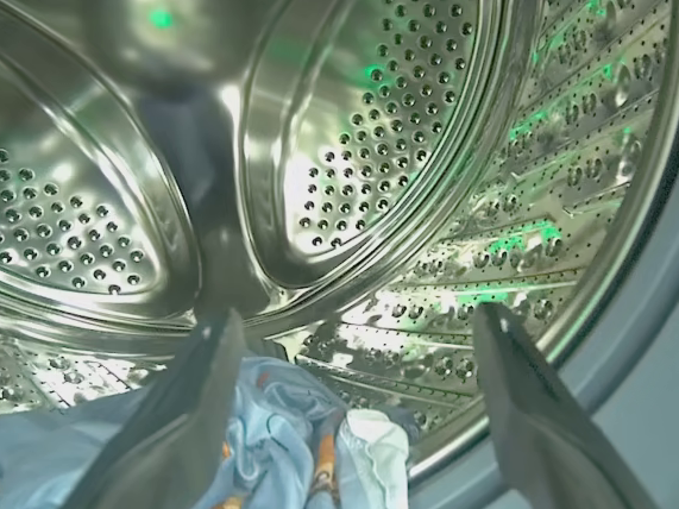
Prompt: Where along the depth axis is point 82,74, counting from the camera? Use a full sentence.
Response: The estimated depth of point 82,74 from the camera is 40.2cm.

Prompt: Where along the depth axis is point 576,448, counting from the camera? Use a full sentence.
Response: The estimated depth of point 576,448 from the camera is 7.5cm.

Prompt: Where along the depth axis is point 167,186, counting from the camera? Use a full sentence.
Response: The estimated depth of point 167,186 from the camera is 45.7cm.

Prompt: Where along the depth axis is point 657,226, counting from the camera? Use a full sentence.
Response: The estimated depth of point 657,226 from the camera is 19.7cm.

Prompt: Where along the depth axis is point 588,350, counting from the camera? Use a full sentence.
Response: The estimated depth of point 588,350 from the camera is 21.6cm.

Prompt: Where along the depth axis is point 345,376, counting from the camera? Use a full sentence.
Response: The estimated depth of point 345,376 from the camera is 46.1cm.

